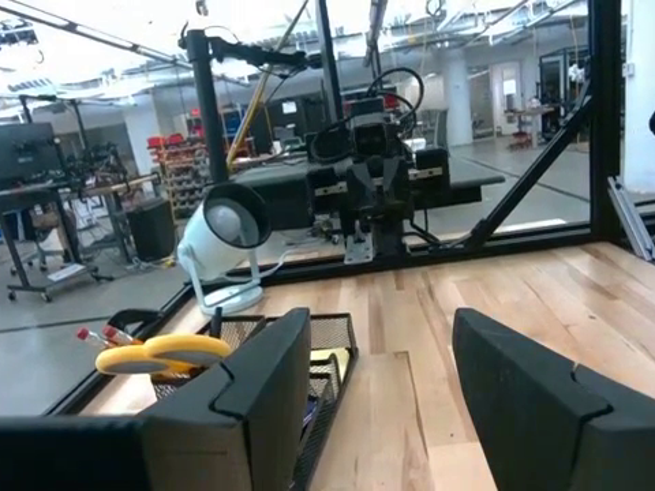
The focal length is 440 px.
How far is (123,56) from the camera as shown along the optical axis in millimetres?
4375

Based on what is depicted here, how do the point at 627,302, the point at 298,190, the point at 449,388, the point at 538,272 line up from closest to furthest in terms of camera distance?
the point at 449,388 → the point at 627,302 → the point at 538,272 → the point at 298,190

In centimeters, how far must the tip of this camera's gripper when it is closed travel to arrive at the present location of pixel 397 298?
54.7

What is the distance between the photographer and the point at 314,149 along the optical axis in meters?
0.606

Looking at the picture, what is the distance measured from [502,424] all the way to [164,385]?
304 millimetres

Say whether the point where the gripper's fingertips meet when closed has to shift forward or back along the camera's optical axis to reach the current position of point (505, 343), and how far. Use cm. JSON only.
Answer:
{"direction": "back", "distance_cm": 2.7}

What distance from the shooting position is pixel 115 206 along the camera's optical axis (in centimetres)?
420.1

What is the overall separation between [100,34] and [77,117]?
822 mm

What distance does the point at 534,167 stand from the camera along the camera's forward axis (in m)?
0.706

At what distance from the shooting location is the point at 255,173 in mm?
1299

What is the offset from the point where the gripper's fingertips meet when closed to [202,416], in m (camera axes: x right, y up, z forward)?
(-0.030, -0.002, -0.051)

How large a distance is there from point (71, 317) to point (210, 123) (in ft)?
8.619

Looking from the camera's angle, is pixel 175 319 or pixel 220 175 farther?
pixel 220 175

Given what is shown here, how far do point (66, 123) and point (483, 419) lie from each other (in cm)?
518.9

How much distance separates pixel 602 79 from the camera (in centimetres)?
66.1

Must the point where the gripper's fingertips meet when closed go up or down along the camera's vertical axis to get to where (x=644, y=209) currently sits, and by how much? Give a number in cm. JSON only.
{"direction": "up", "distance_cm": 8.3}

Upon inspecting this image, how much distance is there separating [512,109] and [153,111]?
350.4cm

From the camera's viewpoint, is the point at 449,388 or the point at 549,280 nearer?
the point at 449,388

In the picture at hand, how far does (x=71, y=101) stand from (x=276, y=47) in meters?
3.895

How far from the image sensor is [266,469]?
0.069m

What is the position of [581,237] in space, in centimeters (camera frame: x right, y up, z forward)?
(42.7, 1.3, 72.2)

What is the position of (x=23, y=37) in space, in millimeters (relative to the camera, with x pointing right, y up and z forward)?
(-2816, 1933, 4188)

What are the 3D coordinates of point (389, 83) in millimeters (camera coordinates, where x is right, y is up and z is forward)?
(92, 238, 649)

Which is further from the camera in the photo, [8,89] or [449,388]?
[8,89]

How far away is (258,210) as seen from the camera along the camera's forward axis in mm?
710

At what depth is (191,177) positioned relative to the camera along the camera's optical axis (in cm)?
450.8

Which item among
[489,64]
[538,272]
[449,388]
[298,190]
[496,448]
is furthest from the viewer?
[489,64]
